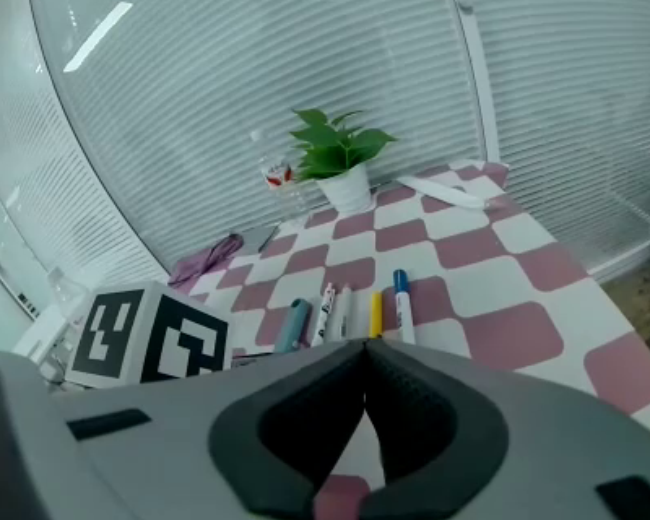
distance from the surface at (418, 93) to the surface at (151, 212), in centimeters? 85.9 centimeters
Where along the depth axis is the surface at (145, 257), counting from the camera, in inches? 33.3 inches
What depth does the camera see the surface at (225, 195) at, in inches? 26.2 inches
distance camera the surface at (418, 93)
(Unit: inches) 16.9 inches
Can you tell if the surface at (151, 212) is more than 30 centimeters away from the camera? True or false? true
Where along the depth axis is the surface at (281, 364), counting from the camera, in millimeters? 91 millimeters
